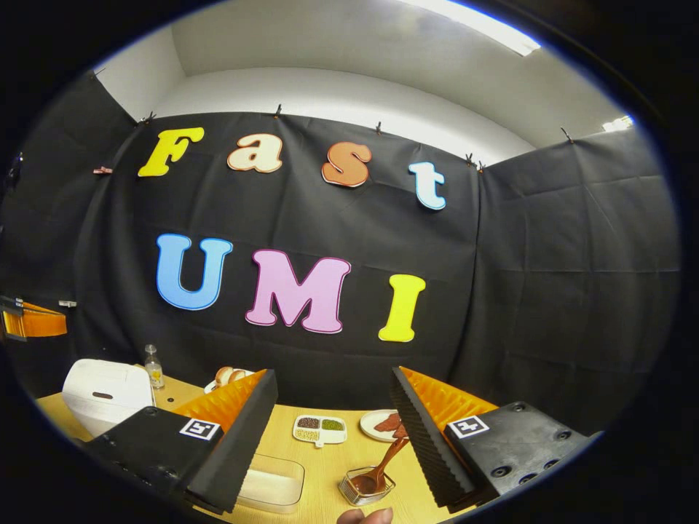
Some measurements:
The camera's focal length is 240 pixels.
<question>Depth comparison between pixel column 514, row 180 and pixel column 175, row 298: which is farther? Tell me briefly.</question>
<answer>Pixel column 514, row 180.</answer>
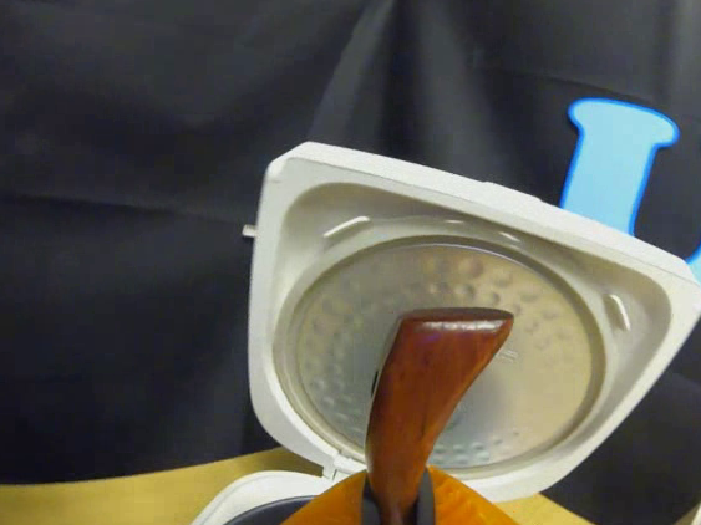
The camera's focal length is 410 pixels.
<question>Depth comparison between the glossy brown wooden spoon located at column 418, row 396 and pixel column 686, row 465: which is farther? Tell me briefly.</question>
<answer>Pixel column 686, row 465.</answer>
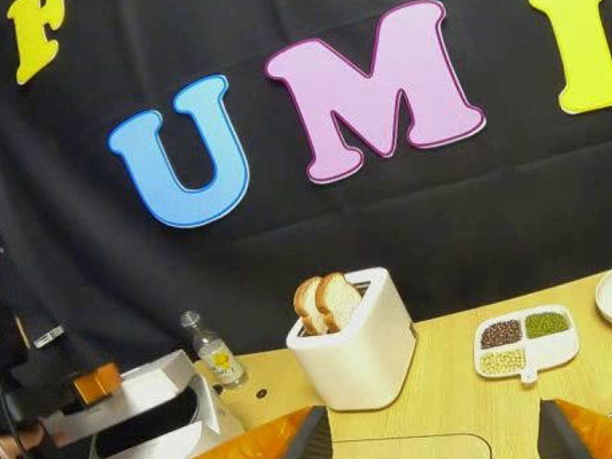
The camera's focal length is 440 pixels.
<question>Depth comparison between pixel column 338, row 170 and pixel column 328, row 336: which is farther? Tell me briefly.</question>
<answer>Pixel column 338, row 170.</answer>
